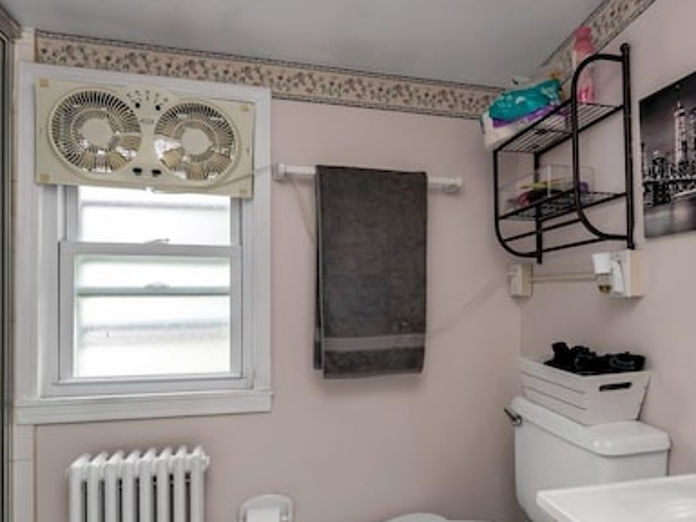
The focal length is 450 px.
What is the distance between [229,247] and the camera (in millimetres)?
1765

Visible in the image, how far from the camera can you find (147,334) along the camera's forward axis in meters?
1.73

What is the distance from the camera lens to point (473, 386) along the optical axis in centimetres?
178

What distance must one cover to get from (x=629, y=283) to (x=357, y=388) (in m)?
1.02

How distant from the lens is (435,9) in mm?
1414

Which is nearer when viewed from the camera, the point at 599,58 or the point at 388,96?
the point at 599,58

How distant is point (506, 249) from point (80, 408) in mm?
1618

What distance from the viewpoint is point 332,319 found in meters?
1.64

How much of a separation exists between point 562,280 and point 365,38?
3.54ft

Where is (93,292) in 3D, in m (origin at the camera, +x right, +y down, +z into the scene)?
(-0.90, 0.12, 1.70)

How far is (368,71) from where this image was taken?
180 cm

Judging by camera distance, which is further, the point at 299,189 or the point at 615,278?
the point at 299,189

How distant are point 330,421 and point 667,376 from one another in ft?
3.72

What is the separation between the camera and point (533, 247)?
175 cm

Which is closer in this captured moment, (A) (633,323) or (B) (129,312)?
(A) (633,323)

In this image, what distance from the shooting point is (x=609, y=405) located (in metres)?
1.13

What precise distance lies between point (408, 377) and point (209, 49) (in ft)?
4.69

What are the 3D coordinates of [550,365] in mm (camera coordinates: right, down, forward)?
(636, 326, 1326)

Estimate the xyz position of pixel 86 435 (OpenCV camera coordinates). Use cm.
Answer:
(-88, 60, 159)

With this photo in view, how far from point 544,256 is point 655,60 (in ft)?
2.40

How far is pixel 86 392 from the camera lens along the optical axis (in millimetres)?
1629
